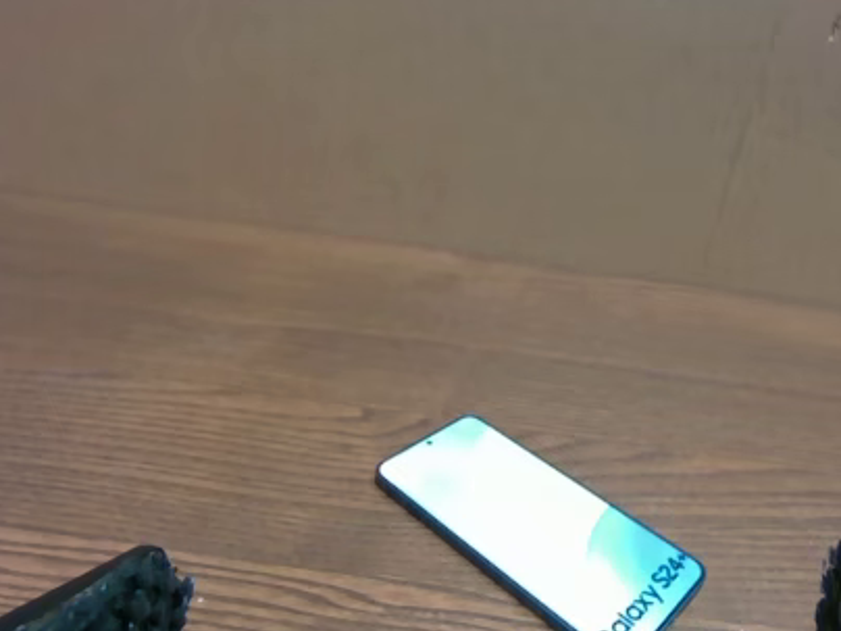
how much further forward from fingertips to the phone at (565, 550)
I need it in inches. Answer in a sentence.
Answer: The forward offset of the phone at (565, 550) from the gripper's fingertips along the gripper's axis is 6.7 inches.
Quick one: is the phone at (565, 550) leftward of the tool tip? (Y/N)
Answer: N
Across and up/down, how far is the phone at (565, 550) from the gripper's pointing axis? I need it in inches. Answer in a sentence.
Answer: Aligning the claw with the phone at (565, 550) in the gripper's own frame takes 1.0 inches to the right and 6.0 inches down.
